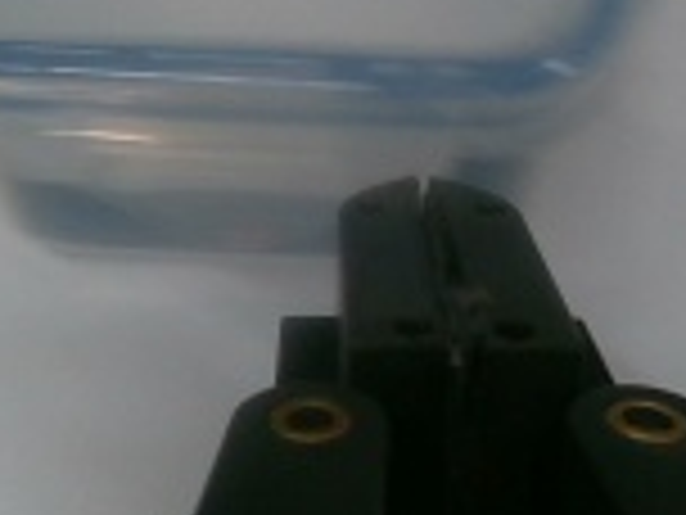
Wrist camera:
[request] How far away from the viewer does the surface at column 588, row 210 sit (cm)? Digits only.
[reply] 15.8
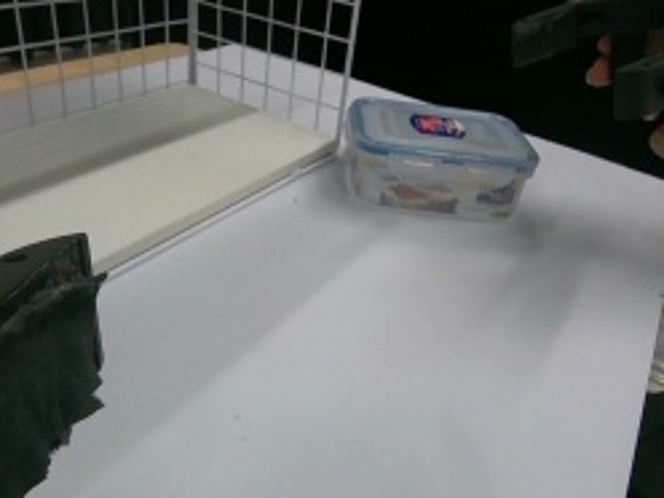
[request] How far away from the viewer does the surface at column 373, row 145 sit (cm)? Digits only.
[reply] 37.5
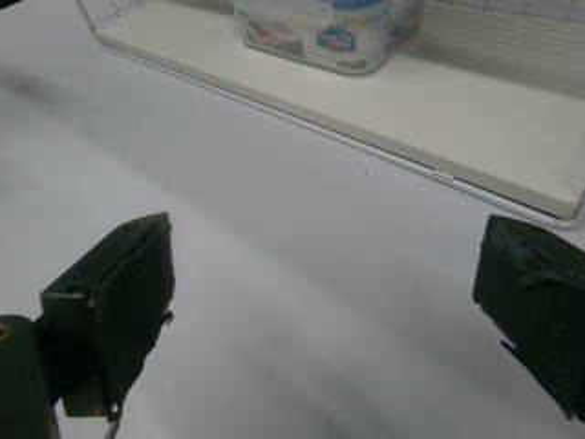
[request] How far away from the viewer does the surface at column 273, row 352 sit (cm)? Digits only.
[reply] 15.7
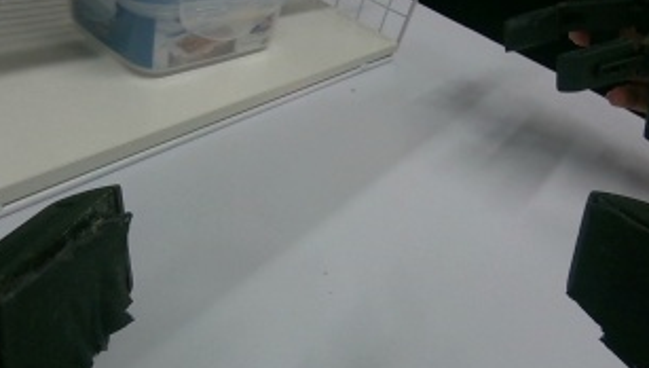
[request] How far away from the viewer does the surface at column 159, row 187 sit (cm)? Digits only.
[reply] 21.9
